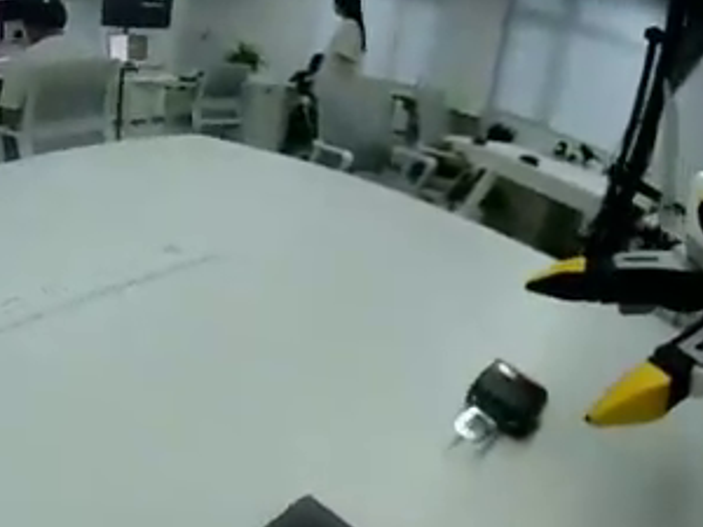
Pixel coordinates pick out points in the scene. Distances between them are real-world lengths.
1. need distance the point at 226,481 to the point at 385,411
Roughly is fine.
120 millimetres
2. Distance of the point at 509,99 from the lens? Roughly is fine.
4560 millimetres
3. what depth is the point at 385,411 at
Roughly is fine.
308 millimetres
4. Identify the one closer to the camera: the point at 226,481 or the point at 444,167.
the point at 226,481
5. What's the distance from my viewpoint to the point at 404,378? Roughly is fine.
348 millimetres
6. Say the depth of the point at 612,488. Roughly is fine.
284 millimetres
